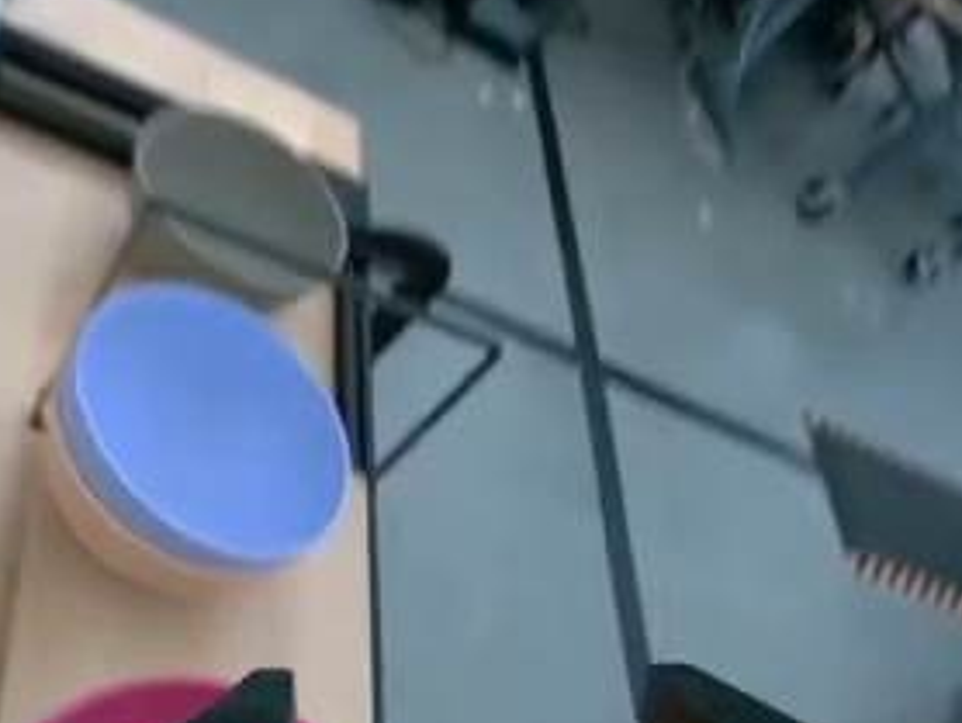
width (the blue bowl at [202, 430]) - 14.8 cm.
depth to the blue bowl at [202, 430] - 56.8 cm.
